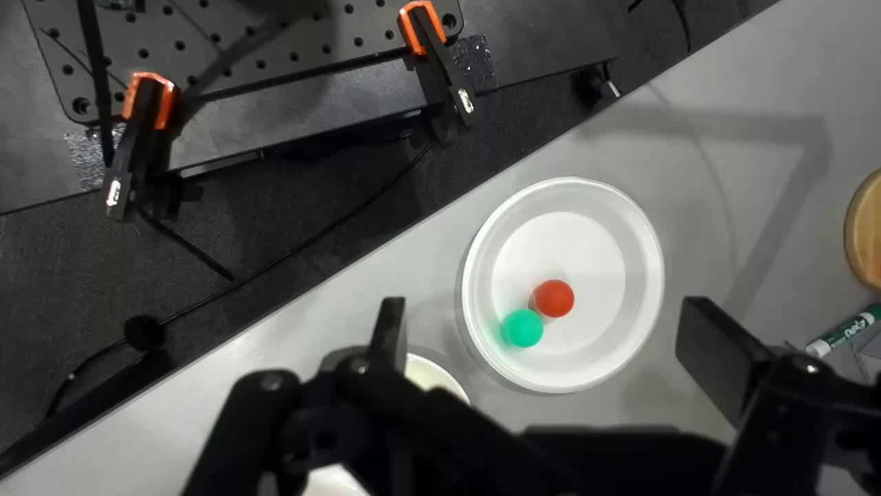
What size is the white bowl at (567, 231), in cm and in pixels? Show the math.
Real size ≈ 22.2 cm
Opposite edges: (562, 178), (562, 392)
Size in pixels = 392 − 178 = 214 px
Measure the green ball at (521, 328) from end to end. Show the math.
Real size ≈ 4.0 cm
Opposite edges: (502, 328), (542, 328)
Size in pixels = 542 − 502 = 40 px
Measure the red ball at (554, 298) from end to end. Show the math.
Real size ≈ 4.2 cm
Opposite edges: (531, 298), (574, 298)
Size in pixels = 574 − 531 = 43 px
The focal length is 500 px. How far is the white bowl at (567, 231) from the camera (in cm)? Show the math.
Distance = focal length × real size ÷ size in pixels = 500 × 22.2 ÷ 214 = 51.9 cm
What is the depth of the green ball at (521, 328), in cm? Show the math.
Distance = focal length × real size ÷ size in pixels = 500 × 4.0 ÷ 40 = 50.0 cm
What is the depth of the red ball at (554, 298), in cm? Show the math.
Distance = focal length × real size ÷ size in pixels = 500 × 4.2 ÷ 43 = 48.8 cm
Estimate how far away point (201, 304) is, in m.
1.224
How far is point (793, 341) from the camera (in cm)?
61.6
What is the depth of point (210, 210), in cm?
121.3
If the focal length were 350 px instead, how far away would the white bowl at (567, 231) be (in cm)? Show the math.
Distance = focal length × real size ÷ size in pixels = 350 × 22.2 ÷ 214 = 36.3 cm
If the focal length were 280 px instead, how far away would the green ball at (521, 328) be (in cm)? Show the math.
Distance = focal length × real size ÷ size in pixels = 280 × 4.0 ÷ 40 = 28.0 cm
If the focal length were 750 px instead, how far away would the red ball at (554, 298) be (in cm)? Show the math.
Distance = focal length × real size ÷ size in pixels = 750 × 4.2 ÷ 43 = 73.3 cm
